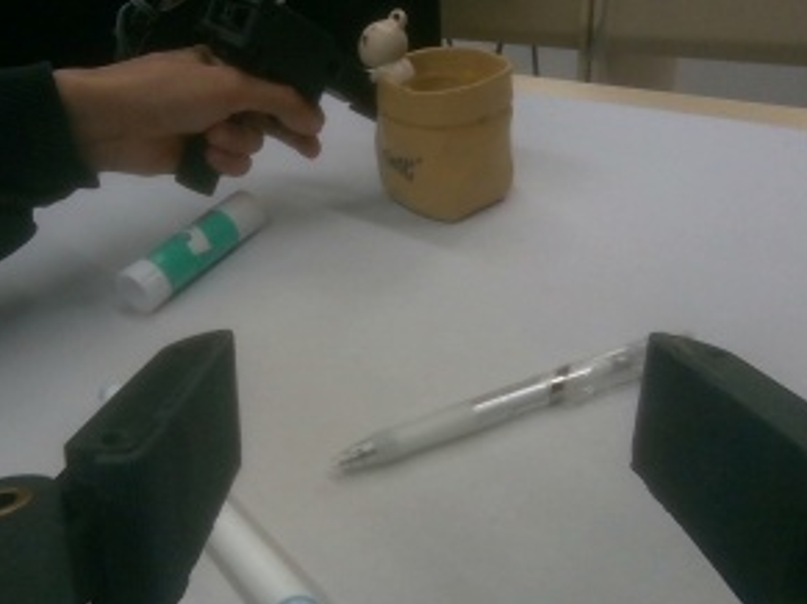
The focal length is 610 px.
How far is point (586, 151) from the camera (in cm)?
40.6
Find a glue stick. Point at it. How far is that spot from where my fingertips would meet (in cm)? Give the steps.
Where the fingertips would meet: at (429, 362), depth ≈ 11.2 cm
Glue stick: at (198, 247), depth ≈ 33.5 cm
Forward = object depth - fingertip depth = 33.5 - 11.2 = 22.3 cm
Right of the fingertips ≈ -11.1 cm
Down from the fingertips ≈ -5.0 cm
Distance = √(forward² + right² + down²) = √(22.3² + (-11.1)² + (-5.0)²) = 25.4 cm
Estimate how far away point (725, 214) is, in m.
0.320
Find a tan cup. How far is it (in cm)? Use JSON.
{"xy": [445, 112], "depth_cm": 31.8}
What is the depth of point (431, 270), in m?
0.316
